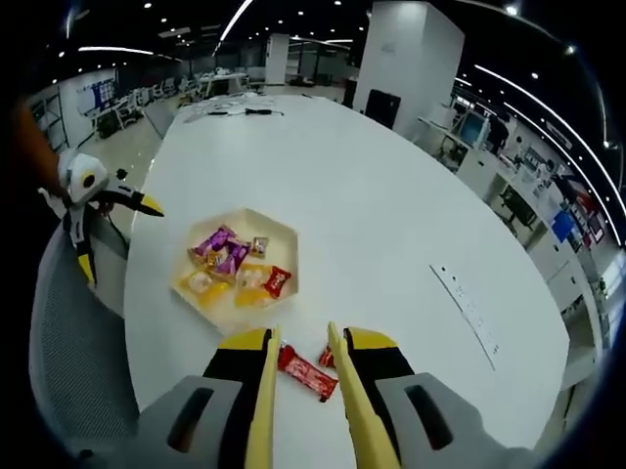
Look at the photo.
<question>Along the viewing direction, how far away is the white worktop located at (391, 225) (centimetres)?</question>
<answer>About 44.7 centimetres.</answer>
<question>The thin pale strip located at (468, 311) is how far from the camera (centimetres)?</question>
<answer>About 31.1 centimetres.</answer>
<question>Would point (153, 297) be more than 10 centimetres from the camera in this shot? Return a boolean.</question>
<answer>True</answer>
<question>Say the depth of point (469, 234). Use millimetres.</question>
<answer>About 477 millimetres.</answer>
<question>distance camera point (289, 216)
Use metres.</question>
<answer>About 0.419 metres.</answer>
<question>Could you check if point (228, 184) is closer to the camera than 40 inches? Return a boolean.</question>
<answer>True</answer>
